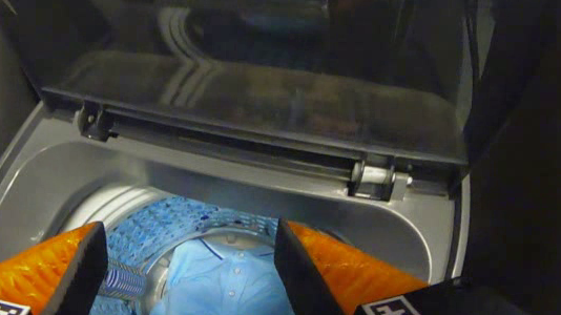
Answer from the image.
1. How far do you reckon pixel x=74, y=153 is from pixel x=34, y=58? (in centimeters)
10.6
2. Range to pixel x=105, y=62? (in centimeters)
21.8
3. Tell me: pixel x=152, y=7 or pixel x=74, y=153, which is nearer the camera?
pixel x=152, y=7
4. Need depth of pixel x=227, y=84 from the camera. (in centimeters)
21.5
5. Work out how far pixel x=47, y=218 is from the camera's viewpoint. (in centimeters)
26.6
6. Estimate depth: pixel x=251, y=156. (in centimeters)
25.0
